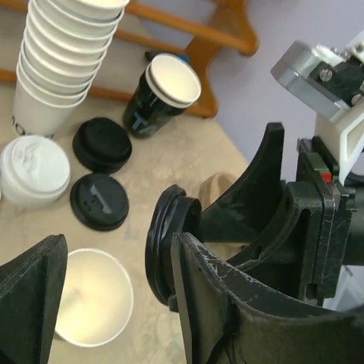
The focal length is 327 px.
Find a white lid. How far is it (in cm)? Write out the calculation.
Location: (33, 170)
Edge pixels: (32, 135), (36, 207)
Size in pixels = sqrt((36 - 32)^2 + (207 - 135)^2) = 72 px
Actual size ≈ 9.2 cm
Distance from the camera = focal length * actual size / size in pixels = 327 * 9.2 / 72 = 41.8 cm
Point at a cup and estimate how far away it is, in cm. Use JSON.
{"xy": [94, 307], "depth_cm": 38.4}
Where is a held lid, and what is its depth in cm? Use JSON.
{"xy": [162, 246], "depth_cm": 21.7}
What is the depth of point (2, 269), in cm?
9.8
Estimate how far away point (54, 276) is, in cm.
12.6
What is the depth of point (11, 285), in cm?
8.5
